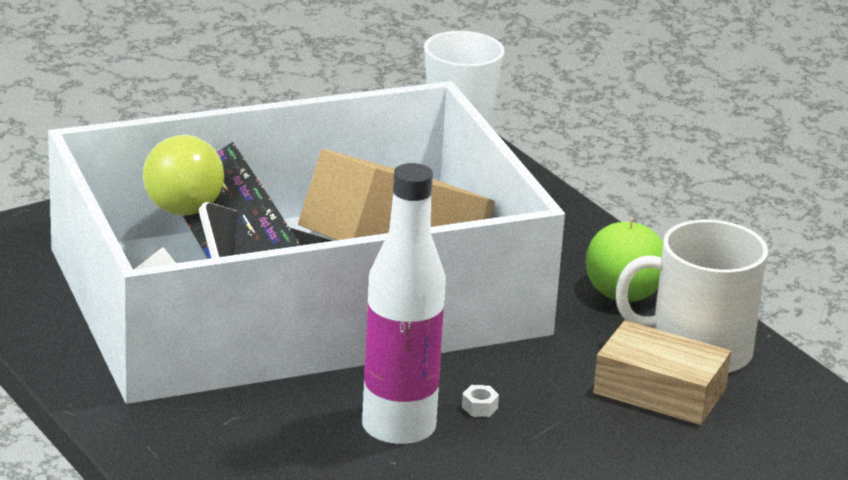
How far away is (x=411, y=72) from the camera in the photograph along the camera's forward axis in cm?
435.4

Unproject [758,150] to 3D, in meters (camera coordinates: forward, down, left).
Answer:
(4.160, -0.154, -0.574)

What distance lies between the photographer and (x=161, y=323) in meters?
1.947

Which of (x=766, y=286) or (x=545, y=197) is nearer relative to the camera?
(x=545, y=197)

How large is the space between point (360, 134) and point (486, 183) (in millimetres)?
135

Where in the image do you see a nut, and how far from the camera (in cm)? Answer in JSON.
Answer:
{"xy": [480, 401], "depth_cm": 197.8}

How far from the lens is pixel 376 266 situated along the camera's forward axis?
188.9cm

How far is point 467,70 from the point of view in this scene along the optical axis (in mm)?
2312

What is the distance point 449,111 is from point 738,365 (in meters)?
0.376

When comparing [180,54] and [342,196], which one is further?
[180,54]

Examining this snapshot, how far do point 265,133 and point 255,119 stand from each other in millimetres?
18

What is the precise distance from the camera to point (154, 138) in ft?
7.066

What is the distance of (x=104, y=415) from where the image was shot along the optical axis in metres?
1.957

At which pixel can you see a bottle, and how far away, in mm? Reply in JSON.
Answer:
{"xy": [405, 318], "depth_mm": 1885}

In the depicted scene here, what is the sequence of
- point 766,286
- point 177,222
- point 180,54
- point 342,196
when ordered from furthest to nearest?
point 180,54 → point 766,286 → point 177,222 → point 342,196

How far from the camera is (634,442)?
1963mm

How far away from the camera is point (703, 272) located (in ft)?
6.596

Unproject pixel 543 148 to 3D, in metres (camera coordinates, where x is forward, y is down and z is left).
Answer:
(4.124, -0.156, -0.203)

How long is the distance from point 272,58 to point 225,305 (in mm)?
2445
